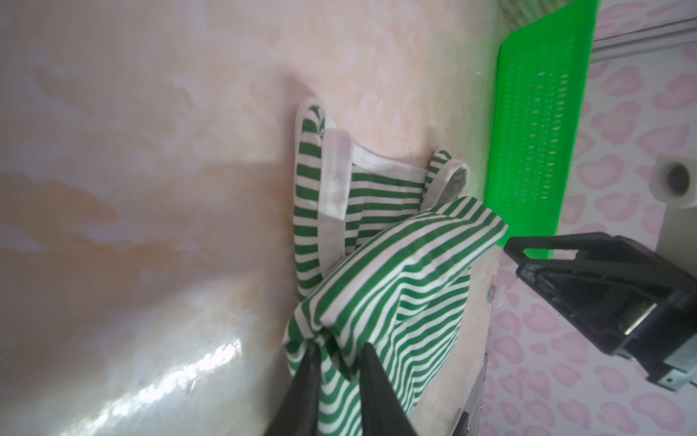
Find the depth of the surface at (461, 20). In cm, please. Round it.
It's 25 centimeters away.
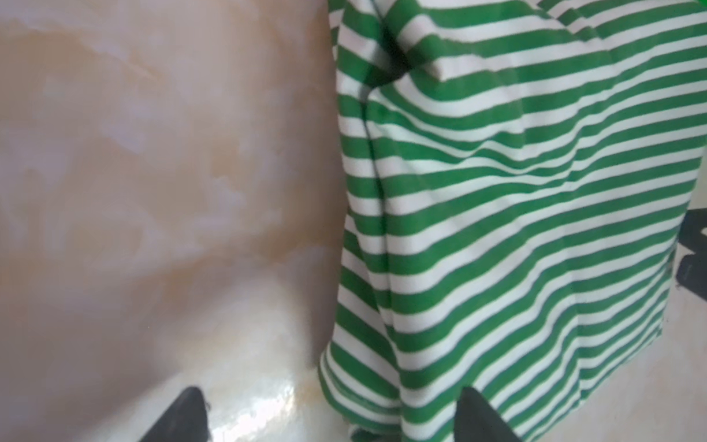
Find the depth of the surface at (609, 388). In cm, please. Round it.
It's 28 centimeters away.
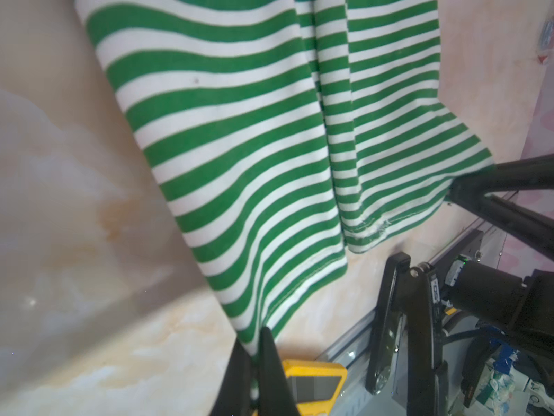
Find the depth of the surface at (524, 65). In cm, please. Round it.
It's 33 centimeters away.
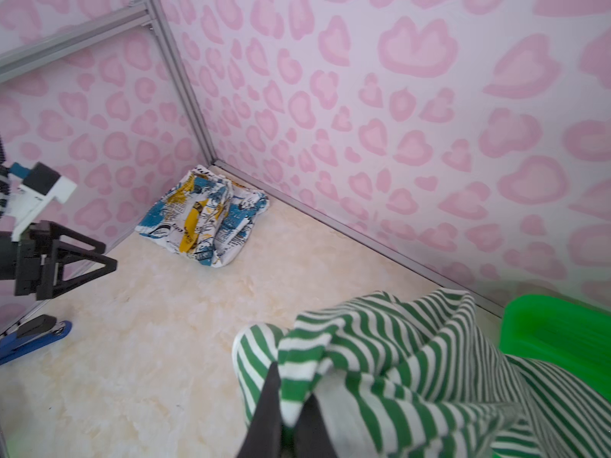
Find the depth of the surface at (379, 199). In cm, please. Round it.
It's 55 centimeters away.
